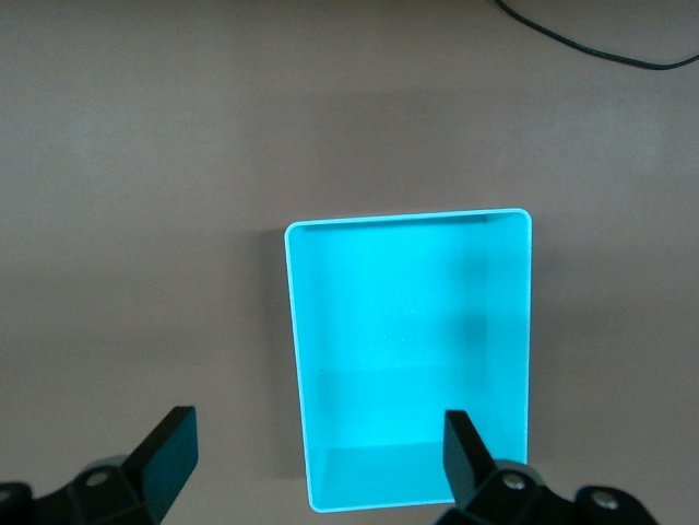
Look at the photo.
Operator: Depth of the point at (407, 127) from the viewer? Tell me briefly.
Robot: Maybe 49.2 cm.
Operator: Tell me the distance from the viewpoint to the point at (654, 168). Tell me briefly.
Robot: About 50.7 cm.
Operator: Depth reading at the point at (438, 247)? Tell me briefly.
Robot: Around 51.4 cm.
Operator: how far between the point at (654, 168) and the point at (334, 321)
Tell me briefly.
Robot: About 43.1 cm apart.
Operator: Looking at this photo, what's the depth of the point at (138, 197)? Tell me briefly.
Robot: 49.8 cm, roughly.
Operator: Give me the depth of the point at (567, 127). Tell me briefly.
Robot: Roughly 49.7 cm.
Operator: What distance separates the point at (535, 339) from the camera? Tell me briefly.
Robot: Depth: 53.8 cm.
